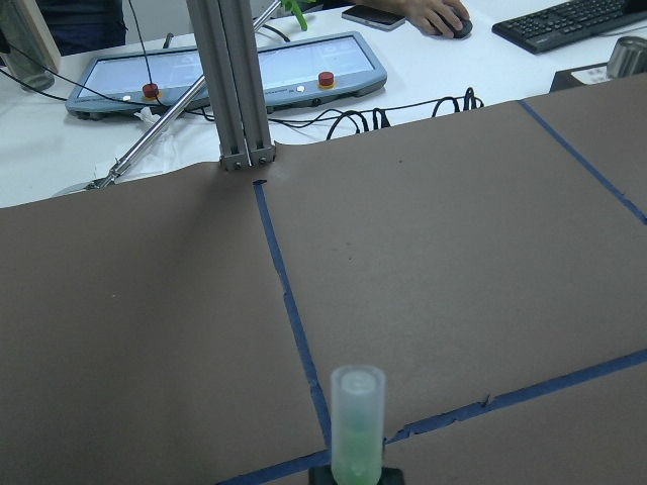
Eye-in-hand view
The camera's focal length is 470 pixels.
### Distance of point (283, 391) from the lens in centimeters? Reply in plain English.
Looks like 39.9 centimetres.

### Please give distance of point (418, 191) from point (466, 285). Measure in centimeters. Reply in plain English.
Roughly 14.6 centimetres.

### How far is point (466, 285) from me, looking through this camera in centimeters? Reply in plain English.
The depth is 46.5 centimetres.

